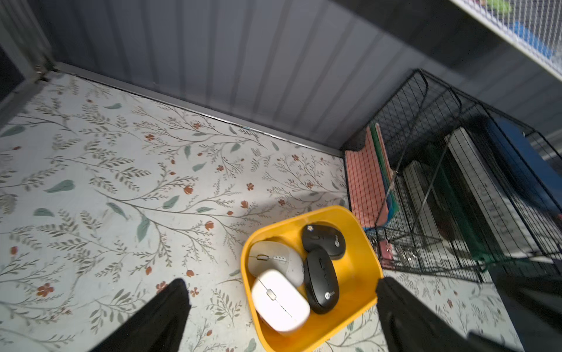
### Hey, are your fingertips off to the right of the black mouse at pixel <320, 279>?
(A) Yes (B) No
(B) No

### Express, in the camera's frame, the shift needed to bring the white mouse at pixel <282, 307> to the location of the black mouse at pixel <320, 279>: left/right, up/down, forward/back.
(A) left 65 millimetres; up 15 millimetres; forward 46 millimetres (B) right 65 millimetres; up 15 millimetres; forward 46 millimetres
(B) right 65 millimetres; up 15 millimetres; forward 46 millimetres

